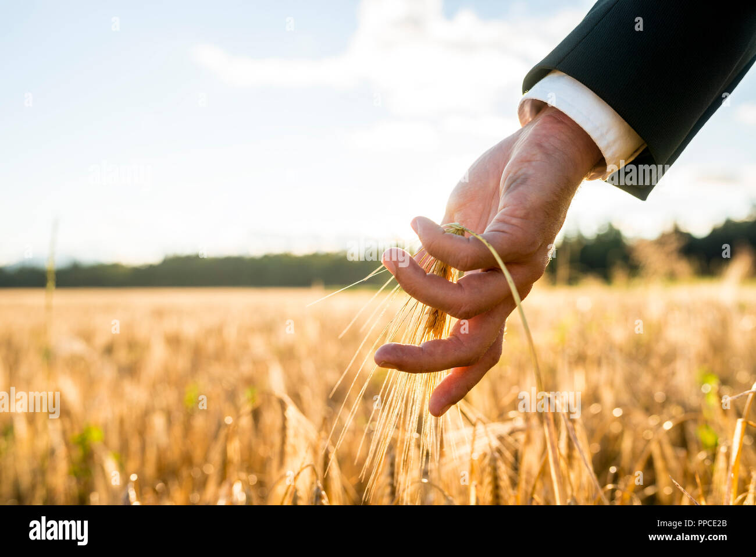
1. Tell me the distance from the viewpoint to the white shirt cuff near [587, 118].
45.2 cm
